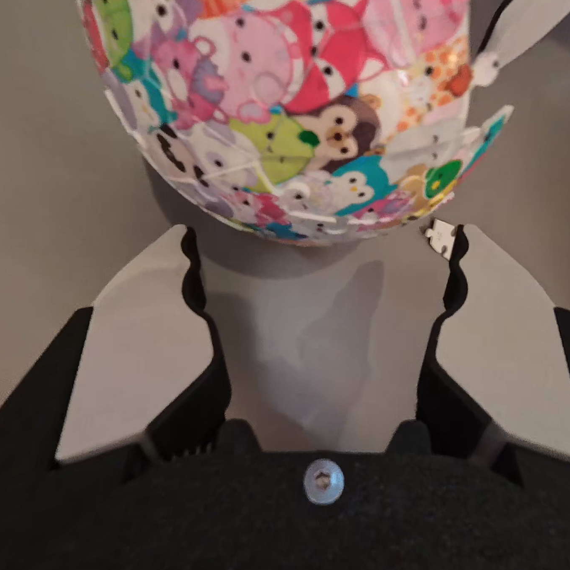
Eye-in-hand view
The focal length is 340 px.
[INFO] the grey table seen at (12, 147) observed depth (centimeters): 14.9
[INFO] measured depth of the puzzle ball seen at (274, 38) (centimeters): 5.2
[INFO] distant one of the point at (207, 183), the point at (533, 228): point at (533, 228)
